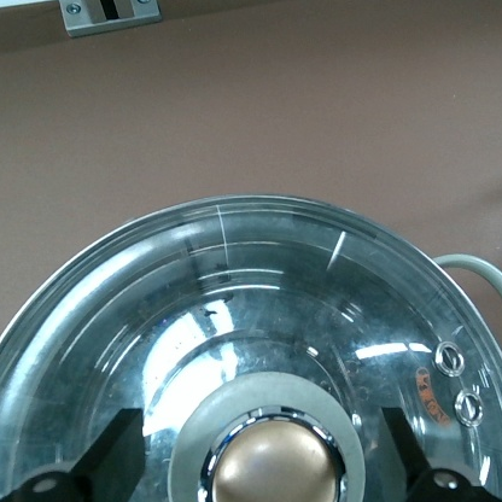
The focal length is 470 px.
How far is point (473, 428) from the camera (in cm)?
19.0
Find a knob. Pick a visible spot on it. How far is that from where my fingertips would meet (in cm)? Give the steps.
Where the fingertips would meet: at (261, 423), depth ≈ 16.4 cm
Knob: at (276, 483), depth ≈ 14.0 cm
Forward = object depth − fingertip depth = 14.0 − 16.4 = -2.4 cm
Right of the fingertips ≈ 0.6 cm
Down from the fingertips ≈ 0.9 cm
Total distance = √(forward² + right² + down²) = √((-2.4)² + 0.6² + 0.9²) = 2.6 cm
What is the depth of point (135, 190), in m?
0.366
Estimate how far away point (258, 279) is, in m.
0.201
